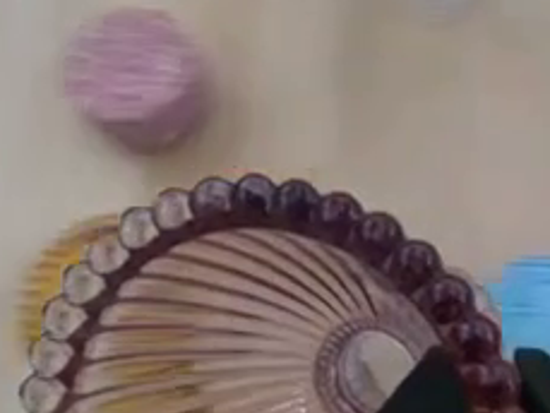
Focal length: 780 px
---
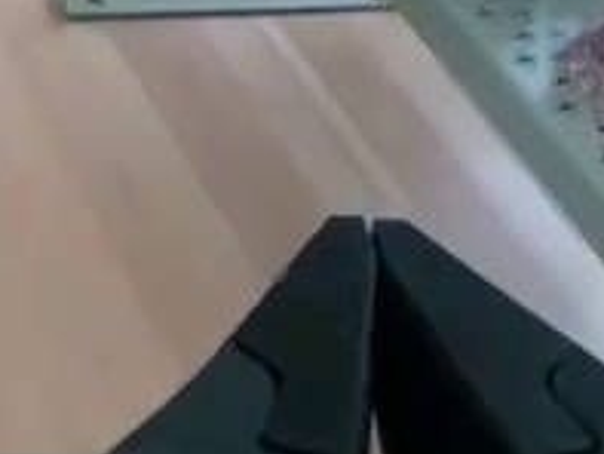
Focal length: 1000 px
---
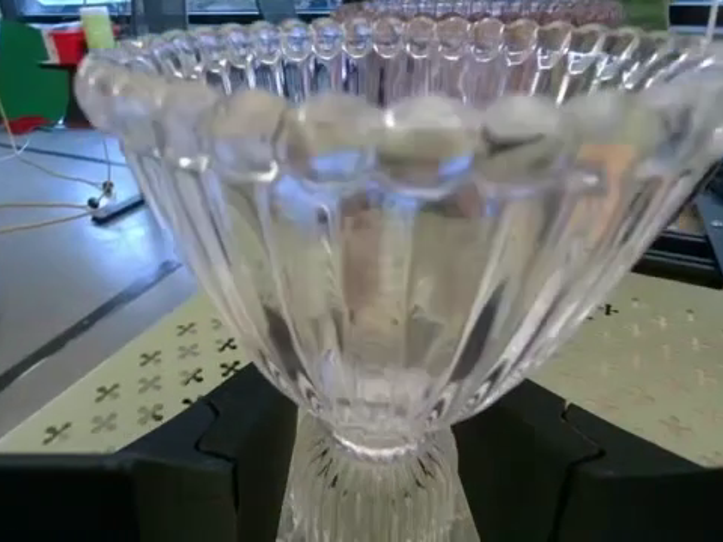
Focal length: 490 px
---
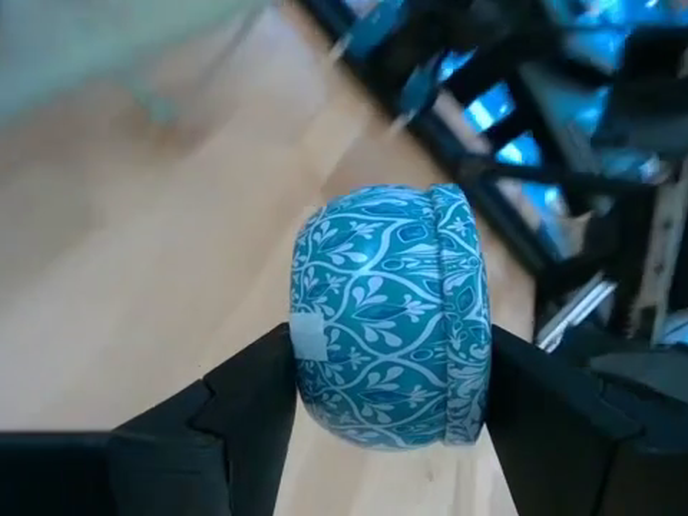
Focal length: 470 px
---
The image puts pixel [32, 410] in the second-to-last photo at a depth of 1.292 m.
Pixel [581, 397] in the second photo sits 0.069 m from the camera.
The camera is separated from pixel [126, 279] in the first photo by 0.119 m.
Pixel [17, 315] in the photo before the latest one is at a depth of 1.666 m.
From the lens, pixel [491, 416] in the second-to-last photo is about 0.080 m away.
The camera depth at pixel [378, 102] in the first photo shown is 0.404 m.
